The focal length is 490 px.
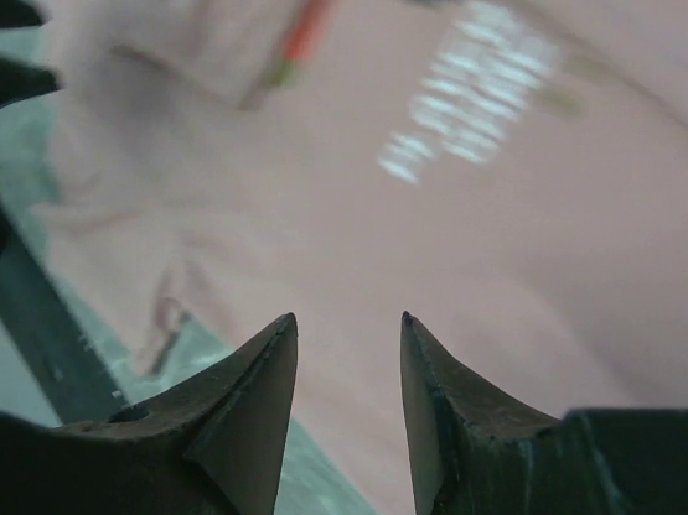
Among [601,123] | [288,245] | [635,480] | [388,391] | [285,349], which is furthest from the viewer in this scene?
[288,245]

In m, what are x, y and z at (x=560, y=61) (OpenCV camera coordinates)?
(0.081, -0.073, 0.179)

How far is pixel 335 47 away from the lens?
235 millimetres

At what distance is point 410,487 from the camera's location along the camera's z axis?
25.3cm

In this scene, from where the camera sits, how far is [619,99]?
16.9 centimetres

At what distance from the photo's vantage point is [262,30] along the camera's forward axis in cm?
24.9

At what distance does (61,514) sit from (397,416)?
224 millimetres

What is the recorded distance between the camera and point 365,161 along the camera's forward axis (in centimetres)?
23.6

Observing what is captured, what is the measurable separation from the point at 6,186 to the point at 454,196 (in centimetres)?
45.9

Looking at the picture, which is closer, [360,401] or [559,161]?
[559,161]

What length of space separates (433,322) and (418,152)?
0.259 feet

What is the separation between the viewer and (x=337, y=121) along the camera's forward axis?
0.24 meters

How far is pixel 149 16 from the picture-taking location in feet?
1.00

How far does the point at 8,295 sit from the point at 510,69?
53.5 cm

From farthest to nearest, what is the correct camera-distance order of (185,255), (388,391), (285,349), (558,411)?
(185,255)
(388,391)
(558,411)
(285,349)

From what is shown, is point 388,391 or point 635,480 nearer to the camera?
point 635,480

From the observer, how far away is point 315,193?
257 millimetres

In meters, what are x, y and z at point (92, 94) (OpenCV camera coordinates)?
(-0.183, -0.119, 0.363)

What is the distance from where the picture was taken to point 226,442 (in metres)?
0.08

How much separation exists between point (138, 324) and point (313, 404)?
6.77 inches

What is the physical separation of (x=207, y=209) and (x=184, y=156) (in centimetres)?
3.8

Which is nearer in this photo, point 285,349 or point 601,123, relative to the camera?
point 285,349

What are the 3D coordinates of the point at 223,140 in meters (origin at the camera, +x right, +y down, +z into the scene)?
(-0.070, -0.069, 0.290)
